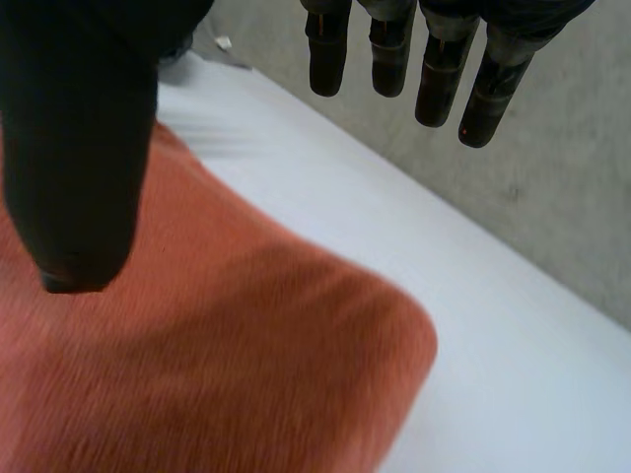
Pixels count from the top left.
**Question:** the depth at the surface at (393, 156) (inches)? Format: JSON
**Answer:** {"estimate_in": 27.4}

**Question:** Does the surface at (410, 70) or the surface at (483, 454) sit farther from the camera? Format: JSON
**Answer:** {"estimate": "surface at (410, 70)"}

**Question:** Is the gap between the camera and the surface at (516, 450) smaller than 20 in? Format: JSON
**Answer:** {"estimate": true}

